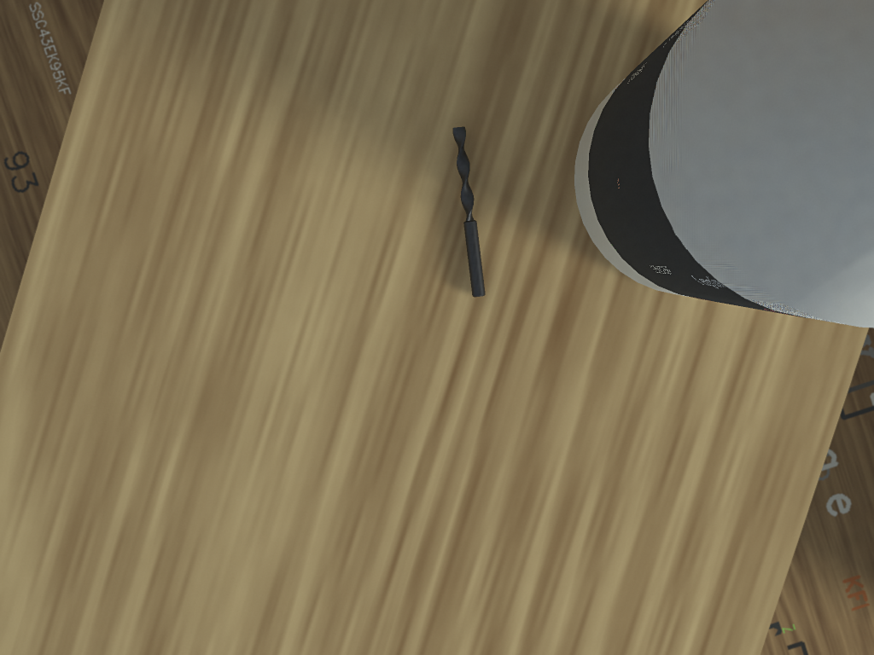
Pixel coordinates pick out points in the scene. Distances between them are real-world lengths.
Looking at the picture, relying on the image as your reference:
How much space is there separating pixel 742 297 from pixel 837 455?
52.1 centimetres

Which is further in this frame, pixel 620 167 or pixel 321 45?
pixel 321 45

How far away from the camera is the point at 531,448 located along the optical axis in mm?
428

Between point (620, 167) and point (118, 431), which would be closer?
point (620, 167)

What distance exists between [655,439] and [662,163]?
184mm

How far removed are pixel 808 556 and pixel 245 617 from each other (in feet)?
1.431

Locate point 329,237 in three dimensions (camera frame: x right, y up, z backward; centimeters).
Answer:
(-3.5, 2.9, -42.4)

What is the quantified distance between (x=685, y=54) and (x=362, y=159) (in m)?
0.192

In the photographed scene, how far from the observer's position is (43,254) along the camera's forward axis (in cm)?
42.5

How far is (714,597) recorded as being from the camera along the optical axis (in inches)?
16.97

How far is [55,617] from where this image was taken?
43.2 centimetres

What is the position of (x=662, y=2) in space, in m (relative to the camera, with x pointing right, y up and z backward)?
(0.072, 0.103, -0.420)

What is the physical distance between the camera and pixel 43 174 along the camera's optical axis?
0.753m

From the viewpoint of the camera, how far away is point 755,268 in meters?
0.236

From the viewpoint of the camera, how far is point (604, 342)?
42.6cm

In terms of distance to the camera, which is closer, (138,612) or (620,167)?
(620,167)

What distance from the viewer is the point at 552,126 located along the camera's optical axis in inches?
16.63

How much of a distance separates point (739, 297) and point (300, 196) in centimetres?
18.4

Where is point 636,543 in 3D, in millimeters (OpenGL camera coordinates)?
(65, -71, -430)

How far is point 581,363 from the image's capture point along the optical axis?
42.7 cm
